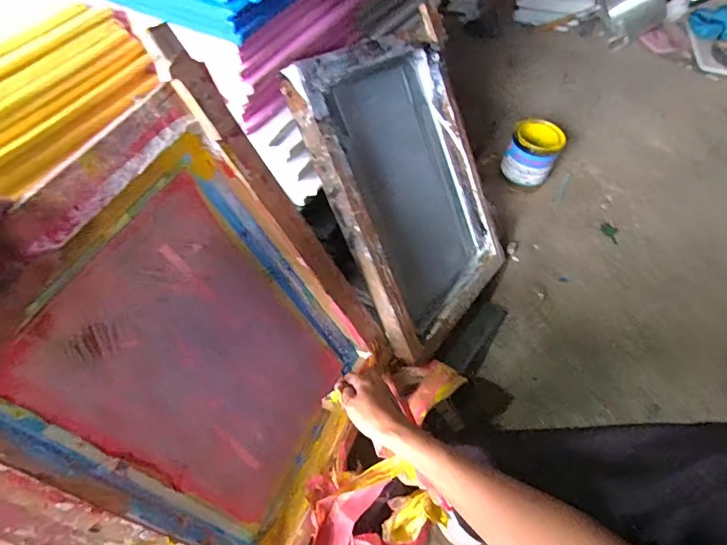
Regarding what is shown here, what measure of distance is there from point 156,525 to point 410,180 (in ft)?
1.895

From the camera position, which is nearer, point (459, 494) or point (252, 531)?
point (459, 494)

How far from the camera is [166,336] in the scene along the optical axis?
425mm

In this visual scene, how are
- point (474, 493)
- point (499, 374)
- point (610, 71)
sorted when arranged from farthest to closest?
point (610, 71) > point (499, 374) > point (474, 493)

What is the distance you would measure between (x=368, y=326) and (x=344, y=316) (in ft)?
0.174

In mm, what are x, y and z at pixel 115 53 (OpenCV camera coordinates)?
(-282, -250, 508)

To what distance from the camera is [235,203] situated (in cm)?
48.2

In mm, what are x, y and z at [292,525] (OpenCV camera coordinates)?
(-85, 303, 534)

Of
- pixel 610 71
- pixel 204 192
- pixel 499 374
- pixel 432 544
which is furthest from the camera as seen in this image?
pixel 610 71

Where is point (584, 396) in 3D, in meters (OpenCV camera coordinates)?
(0.365, 0.204, 0.734)

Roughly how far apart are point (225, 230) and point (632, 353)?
708 millimetres

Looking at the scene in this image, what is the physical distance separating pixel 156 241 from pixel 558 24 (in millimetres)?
1570

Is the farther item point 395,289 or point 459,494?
point 395,289

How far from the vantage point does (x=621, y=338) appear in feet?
2.587

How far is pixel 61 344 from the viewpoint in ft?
1.150

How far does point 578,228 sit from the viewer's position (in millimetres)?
977

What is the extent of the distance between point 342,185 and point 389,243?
17.1cm

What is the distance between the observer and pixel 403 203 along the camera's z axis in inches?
28.75

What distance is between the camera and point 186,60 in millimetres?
391

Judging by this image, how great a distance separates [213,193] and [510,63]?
141.0 centimetres

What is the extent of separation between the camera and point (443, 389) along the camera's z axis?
1.916ft

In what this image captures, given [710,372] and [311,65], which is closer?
[311,65]

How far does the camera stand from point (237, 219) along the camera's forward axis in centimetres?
48.6
